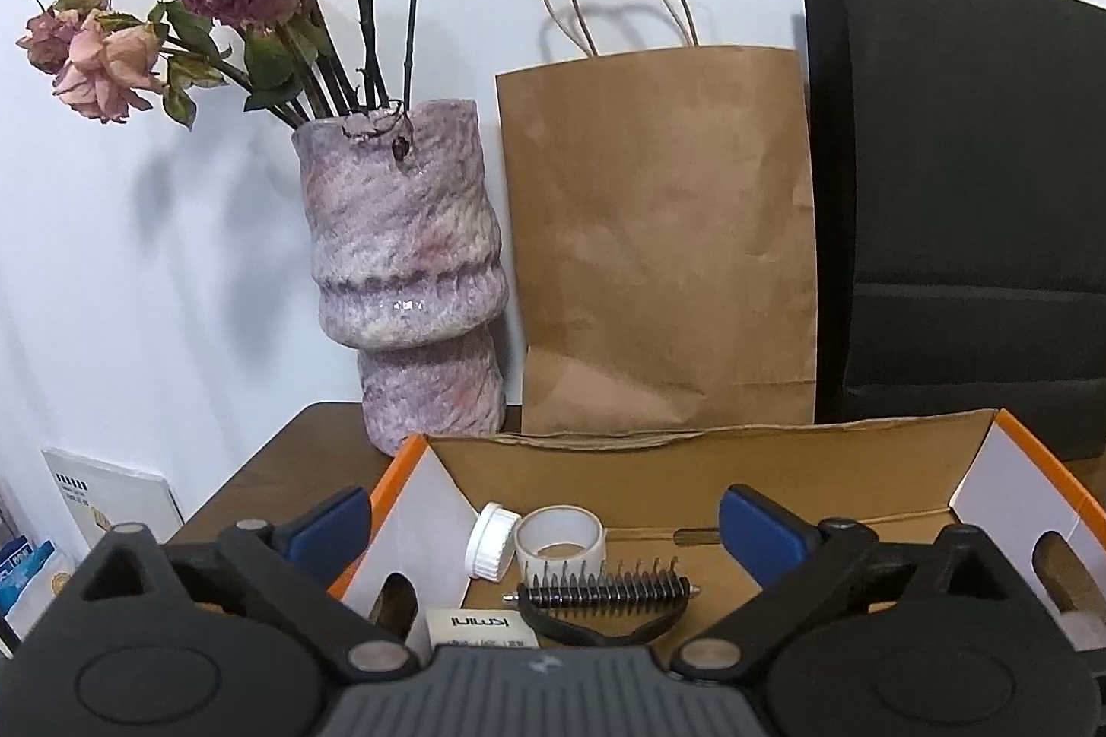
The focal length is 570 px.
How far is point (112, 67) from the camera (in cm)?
21.8
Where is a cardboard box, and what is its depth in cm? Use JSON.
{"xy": [700, 453], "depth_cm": 27.6}
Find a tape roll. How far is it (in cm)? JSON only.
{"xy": [560, 531], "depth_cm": 28.4}
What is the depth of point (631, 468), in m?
0.284
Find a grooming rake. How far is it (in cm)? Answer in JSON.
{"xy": [603, 597], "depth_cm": 23.6}
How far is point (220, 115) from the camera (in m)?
0.440
